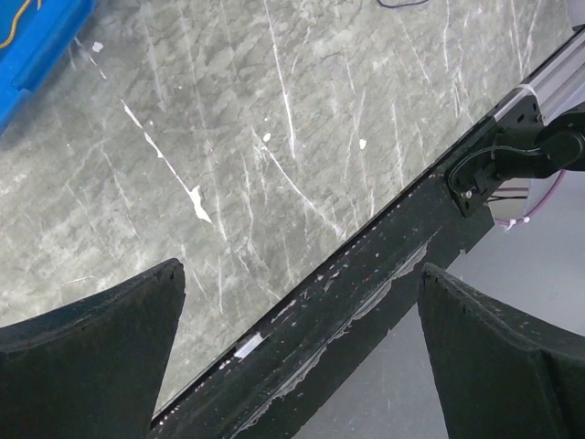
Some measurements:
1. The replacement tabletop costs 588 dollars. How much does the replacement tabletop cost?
The replacement tabletop costs 588 dollars.
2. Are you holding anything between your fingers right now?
No, nothing.
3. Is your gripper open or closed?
It is open.
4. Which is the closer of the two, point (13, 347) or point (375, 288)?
point (13, 347)
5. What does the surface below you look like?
It is a grey, marble-patterned tabletop with white veins and a dark edge.
